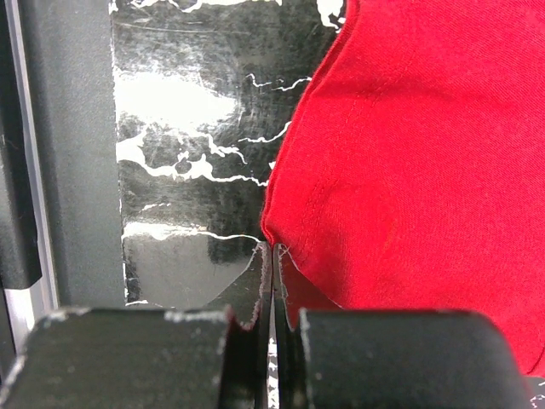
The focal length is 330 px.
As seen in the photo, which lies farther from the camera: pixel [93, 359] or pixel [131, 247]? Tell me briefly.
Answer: Of pixel [93, 359] and pixel [131, 247], the one sitting further away is pixel [131, 247].
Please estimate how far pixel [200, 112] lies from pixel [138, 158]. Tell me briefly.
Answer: The distance of pixel [200, 112] from pixel [138, 158] is about 3.2 cm.
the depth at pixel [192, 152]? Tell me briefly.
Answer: The range from the camera to pixel [192, 152] is 13.7 cm.
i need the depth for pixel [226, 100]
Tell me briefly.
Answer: Pixel [226, 100] lies at roughly 13.2 cm from the camera.
